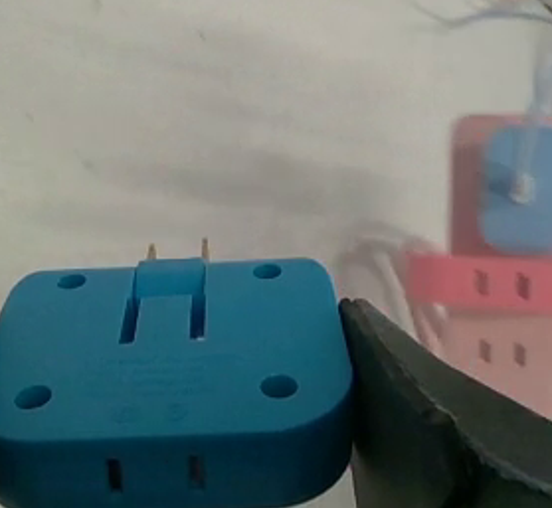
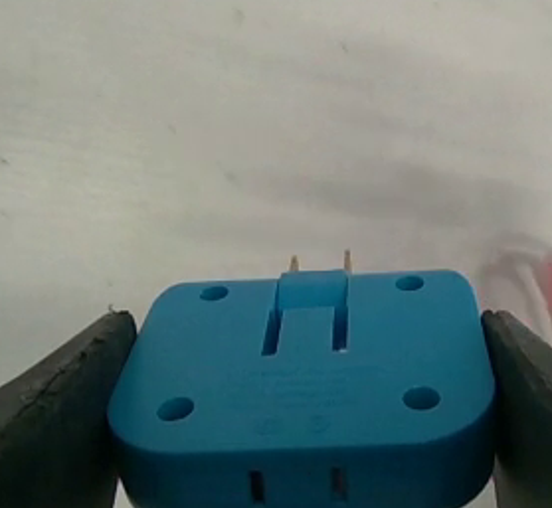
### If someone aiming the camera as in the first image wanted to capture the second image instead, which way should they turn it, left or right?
Left

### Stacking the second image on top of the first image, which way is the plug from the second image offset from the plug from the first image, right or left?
Right

